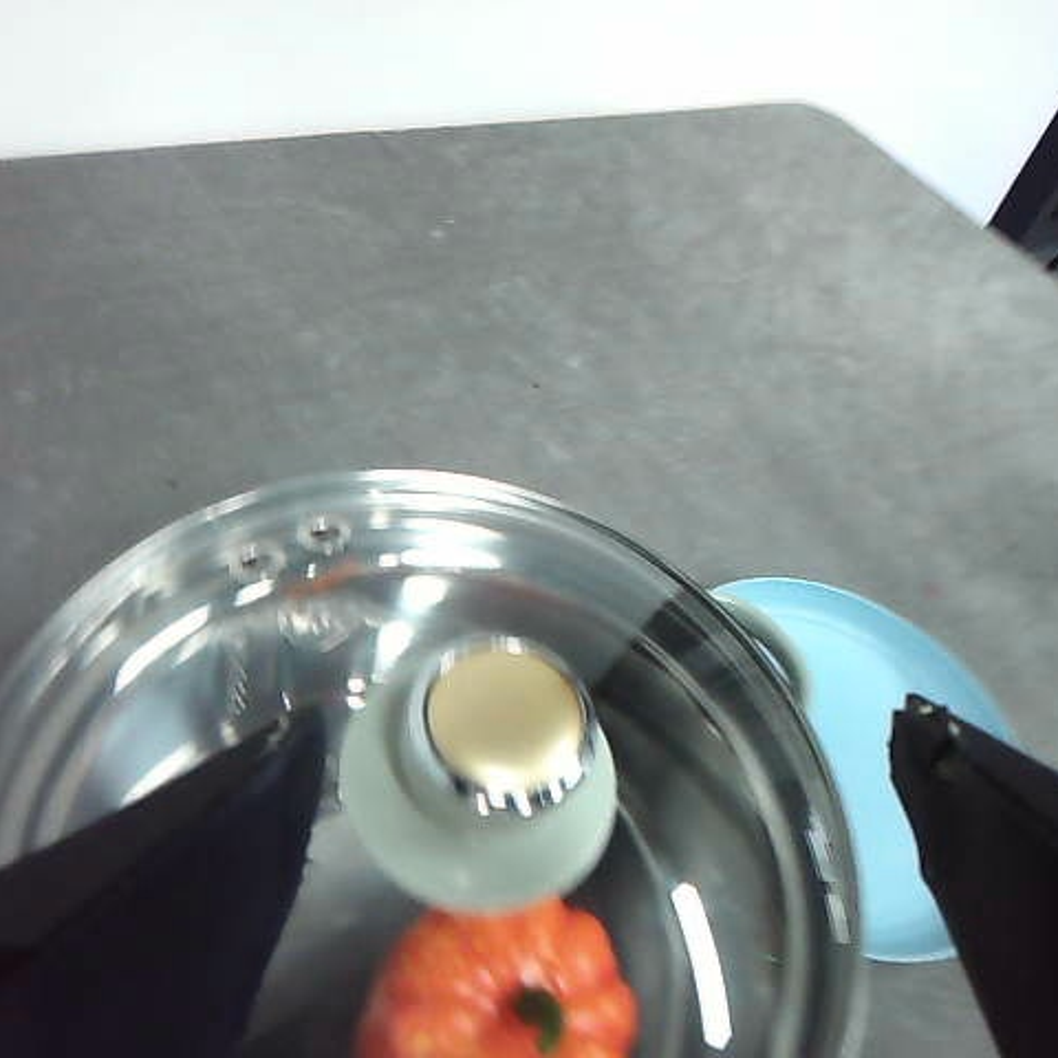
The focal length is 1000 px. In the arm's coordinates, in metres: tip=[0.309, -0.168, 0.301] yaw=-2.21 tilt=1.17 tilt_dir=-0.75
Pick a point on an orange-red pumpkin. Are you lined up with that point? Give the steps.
Orange-red pumpkin: pixel (499, 992)
Going straight down, the gripper lands: below the picture
Gap right in the picture ≈ 0.014 m
Gap up in the picture ≈ 0.037 m
Picture right, in the arm's axes = (cos(yaw), sin(yaw)) = (cos(-2.21), sin(-2.21)) = (-0.597, -0.803)
Picture up, in the arm's axes = (-sin(yaw), cos(yaw)) = (0.803, -0.597)
Move = gap right * picture right + gap up * picture up = 0.014 * (-0.597, -0.803) + 0.037 * (0.803, -0.597) = (0.021, -0.033) m
New position = tip + move = (0.309, -0.168) + (0.021, -0.033) = (0.330, -0.201) m
Length of the move = sqrt(0.021^2 + (-0.033)^2) = 0.039 m
Lined up (within 0.02 m)? 0.039 >= 0.02, so no
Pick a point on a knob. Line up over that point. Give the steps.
Knob: pixel (490, 759)
Going straight down, the gripper lands: below the picture
Gap right in the picture ≈ -0.005 m
Gap up in the picture ≈ 0.051 m
Picture right, in the arm's axes = (cos(yaw), sin(yaw)) = (cos(-2.21), sin(-2.21)) = (-0.597, -0.803)
Picture up, in the arm's axes = (-sin(yaw), cos(yaw)) = (0.803, -0.597)
Move = gap right * picture right + gap up * picture up = -0.005 * (-0.597, -0.803) + 0.051 * (0.803, -0.597) = (0.044, -0.026) m
New position = tip + move = (0.309, -0.168) + (0.044, -0.026) = (0.353, -0.194) m
Length of the move = sqrt(0.044^2 + (-0.026)^2) = 0.051 m
Lined up to begin with (within 0.02 m)? 0.051 >= 0.02, so no
